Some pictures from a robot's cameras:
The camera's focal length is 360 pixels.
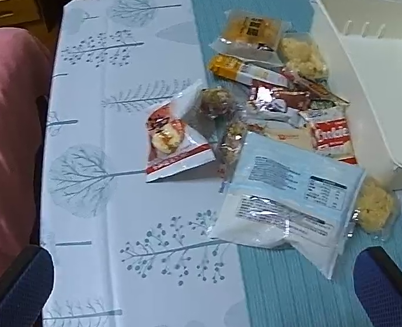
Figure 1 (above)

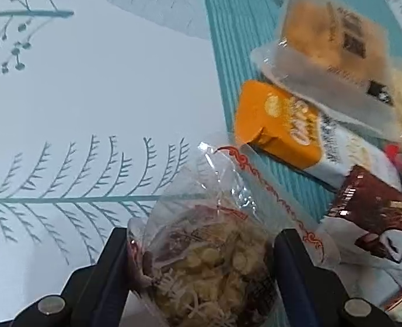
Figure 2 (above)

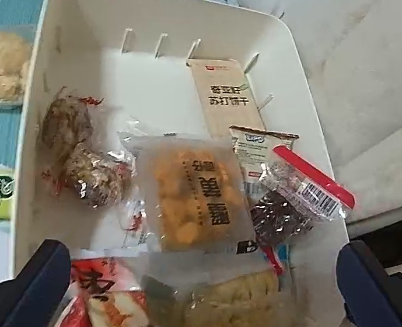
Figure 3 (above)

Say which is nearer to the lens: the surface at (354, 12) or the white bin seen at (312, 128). surface at (354, 12)
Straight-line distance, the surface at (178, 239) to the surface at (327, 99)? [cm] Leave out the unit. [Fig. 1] 28.0
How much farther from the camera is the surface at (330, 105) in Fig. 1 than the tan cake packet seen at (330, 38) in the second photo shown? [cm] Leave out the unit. 29.1
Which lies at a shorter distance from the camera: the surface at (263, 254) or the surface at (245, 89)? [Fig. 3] surface at (263, 254)
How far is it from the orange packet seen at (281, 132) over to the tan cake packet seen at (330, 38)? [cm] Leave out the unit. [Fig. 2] 7.2
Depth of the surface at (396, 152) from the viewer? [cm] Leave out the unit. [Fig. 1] 47.8
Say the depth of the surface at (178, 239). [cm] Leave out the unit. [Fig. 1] 40.2
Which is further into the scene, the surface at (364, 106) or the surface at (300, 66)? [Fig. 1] surface at (300, 66)
